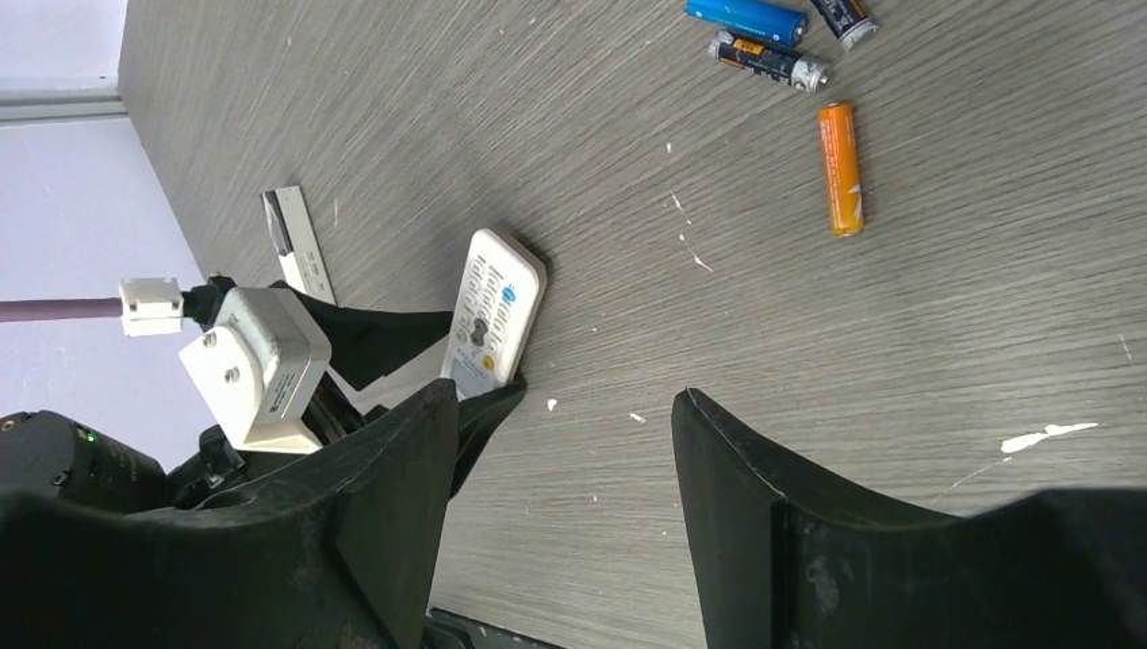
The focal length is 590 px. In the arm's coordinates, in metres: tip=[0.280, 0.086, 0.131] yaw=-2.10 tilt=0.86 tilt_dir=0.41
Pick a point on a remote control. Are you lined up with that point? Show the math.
Remote control: at (503, 277)
Spot straight below the gripper: (776, 281)
Gap right in the image ≈ -0.135 m
Gap up in the image ≈ -0.025 m
Image right, in the arm's axes = (cos(yaw), sin(yaw)) = (cos(-2.10), sin(-2.10)) = (-0.505, -0.863)
Image up, in the arm's axes = (-sin(yaw), cos(yaw)) = (0.863, -0.505)
Move = gap right · image right + gap up · image up = -0.135 · (-0.505, -0.863) + (-0.025) · (0.863, -0.505) = (0.047, 0.129) m
Target = tip + move = (0.280, 0.086) + (0.047, 0.129) = (0.327, 0.215) m
Length of the move = √(0.047² + 0.129²) = 0.137 m
Lined up (within 0.02 m)? 0.137 ≥ 0.02, so no
